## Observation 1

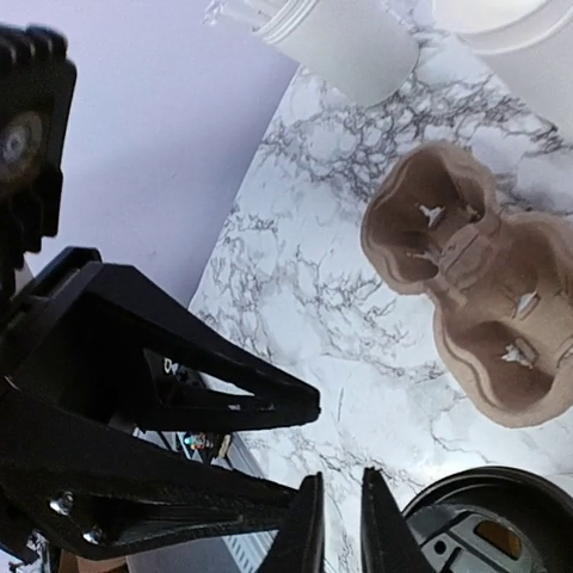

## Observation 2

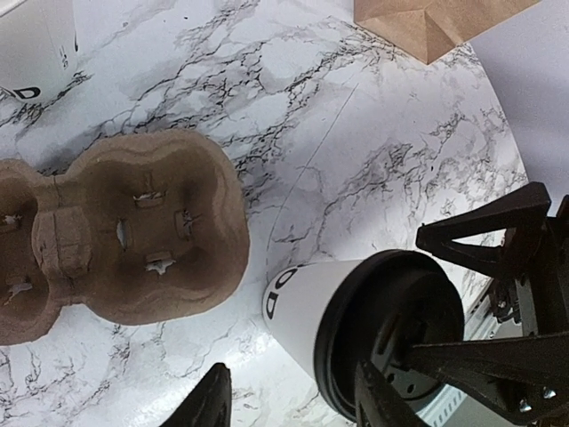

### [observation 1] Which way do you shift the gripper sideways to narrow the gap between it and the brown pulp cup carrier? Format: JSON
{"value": "right"}

